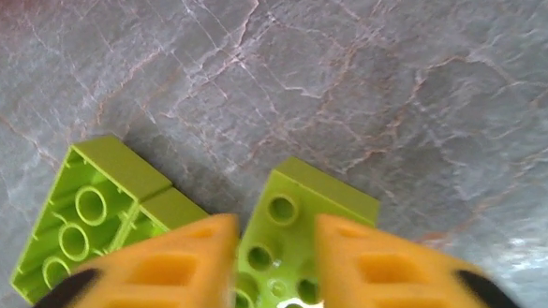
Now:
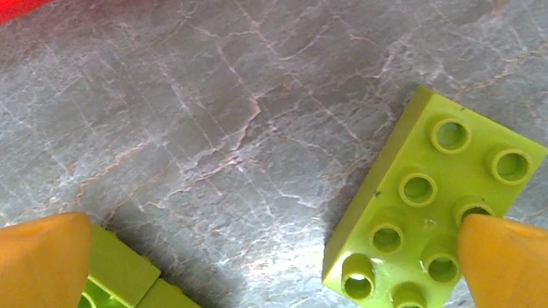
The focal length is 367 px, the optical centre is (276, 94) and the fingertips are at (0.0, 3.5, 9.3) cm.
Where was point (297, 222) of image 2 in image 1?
[302, 116]
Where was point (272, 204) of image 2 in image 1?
[275, 99]
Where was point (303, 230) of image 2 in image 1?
[309, 124]
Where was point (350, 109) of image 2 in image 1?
out of view
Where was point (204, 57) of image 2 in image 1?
out of view
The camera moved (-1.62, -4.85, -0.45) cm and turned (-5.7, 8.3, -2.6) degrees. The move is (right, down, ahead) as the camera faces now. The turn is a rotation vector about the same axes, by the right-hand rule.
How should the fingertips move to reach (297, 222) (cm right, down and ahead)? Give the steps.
Same point in image 1: (302, 116)
Lens distortion: small
Without the rotation = (302, 116) rotated by (5.7, -8.3, 2.6) degrees = (249, 79)
Shift in y = 79 - 222 = -143 px
Pixels from centre = 79 - 94 = -15 px
Depth = (focal length × move down - pixels from centre × move ahead) / shift = (367 × (-4.85) - (-15) × (-0.45)) / (-143) = (-1779.95 - 6.75) / (-143) = -1786.7 / (-143) = 12.5 cm
Right of the camera = (x - centre x) × depth / focal length = (297 - 276) × 12.5 / 367 = 0.7 cm
Down from the camera = (y - centre y) × depth / focal length = (222 - 94) × 12.5 / 367 = 4.4 cm
From the fingertips = (right, down, depth) - fingertips = (0.7, 4.4, 12.5) - (0.0, 3.5, 9.3) = (0.7, 0.9, 3.2) cm
Between the fingers? no
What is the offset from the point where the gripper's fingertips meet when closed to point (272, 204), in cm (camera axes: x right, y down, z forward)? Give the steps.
Same point in image 1: (275, 99)
Lens distortion: small
Without the rotation = (275, 99) rotated by (5.7, -8.3, 2.6) degrees = (222, 61)
Shift in y = 61 - 204 = -143 px
Pixels from centre = 61 - 94 = -33 px
Depth = (focal length × move down - pixels from centre × move ahead) / shift = (367 × (-4.85) - (-33) × (-0.45)) / (-143) = (-1779.95 - 14.85) / (-143) = -1794.8 / (-143) = 12.6 cm
Right of the camera = (x - centre x) × depth / focal length = (272 - 276) × 12.6 / 367 = -0.1 cm
Down from the camera = (y - centre y) × depth / focal length = (204 - 94) × 12.6 / 367 = 3.8 cm
From the fingertips = (right, down, depth) - fingertips = (-0.1, 3.8, 12.6) - (0.0, 3.5, 9.3) = (-0.1, 0.3, 3.3) cm
Between the fingers? no
